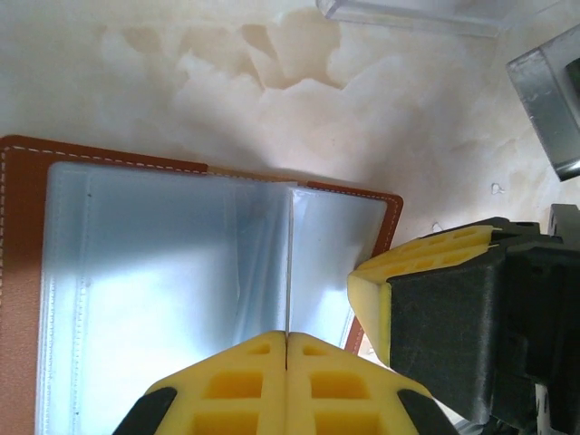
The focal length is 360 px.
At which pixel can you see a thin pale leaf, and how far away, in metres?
(288, 254), 0.151 metres

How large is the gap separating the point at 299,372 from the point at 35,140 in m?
0.09

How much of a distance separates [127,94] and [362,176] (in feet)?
0.33

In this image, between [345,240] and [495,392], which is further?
[345,240]

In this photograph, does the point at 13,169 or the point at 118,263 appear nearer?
the point at 13,169

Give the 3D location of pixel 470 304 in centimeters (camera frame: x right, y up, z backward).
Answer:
(6.0, -2.7, -11.3)

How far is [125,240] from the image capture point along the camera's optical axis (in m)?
0.12

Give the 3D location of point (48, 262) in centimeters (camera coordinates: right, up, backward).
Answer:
(-7.3, -1.3, -10.9)

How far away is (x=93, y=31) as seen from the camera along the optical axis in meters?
0.10

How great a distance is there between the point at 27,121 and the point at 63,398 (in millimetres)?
95

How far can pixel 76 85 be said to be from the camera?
0.10m

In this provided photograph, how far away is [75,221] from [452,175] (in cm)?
17.9

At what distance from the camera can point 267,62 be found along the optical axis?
0.405 feet

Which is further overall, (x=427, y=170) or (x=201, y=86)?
(x=427, y=170)

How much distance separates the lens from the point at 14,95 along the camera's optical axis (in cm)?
9.3

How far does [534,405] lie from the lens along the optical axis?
11.4cm

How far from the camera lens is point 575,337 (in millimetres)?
102

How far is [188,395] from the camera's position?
6.1 cm
